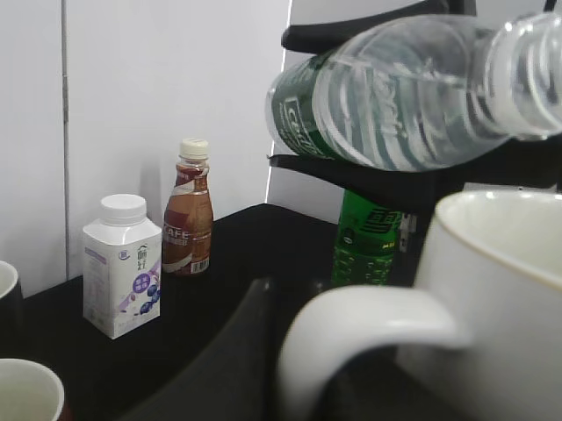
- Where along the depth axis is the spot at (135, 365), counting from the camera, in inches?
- About 14.8 in.
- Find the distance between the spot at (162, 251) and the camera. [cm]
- About 51.9 cm.
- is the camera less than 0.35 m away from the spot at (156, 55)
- Nope.
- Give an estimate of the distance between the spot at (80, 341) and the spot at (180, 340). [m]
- About 0.088 m.
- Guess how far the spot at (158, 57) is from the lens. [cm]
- About 52.4 cm.
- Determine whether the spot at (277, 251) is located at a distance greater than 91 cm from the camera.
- Nope.
